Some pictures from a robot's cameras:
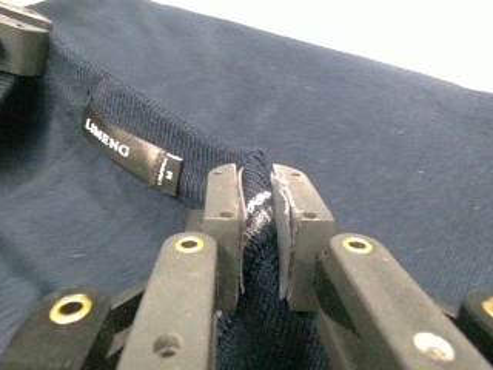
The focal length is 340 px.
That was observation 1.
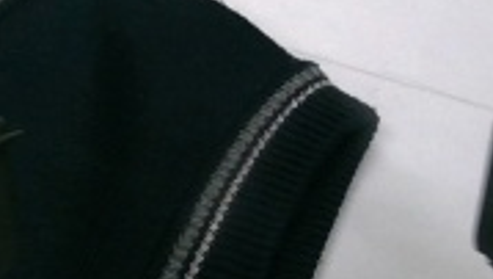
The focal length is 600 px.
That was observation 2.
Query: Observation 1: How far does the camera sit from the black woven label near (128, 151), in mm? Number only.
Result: 153
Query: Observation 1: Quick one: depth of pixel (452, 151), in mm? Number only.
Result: 180
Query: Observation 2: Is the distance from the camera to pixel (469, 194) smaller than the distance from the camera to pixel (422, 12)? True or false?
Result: true
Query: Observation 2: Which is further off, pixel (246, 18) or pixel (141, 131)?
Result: pixel (246, 18)
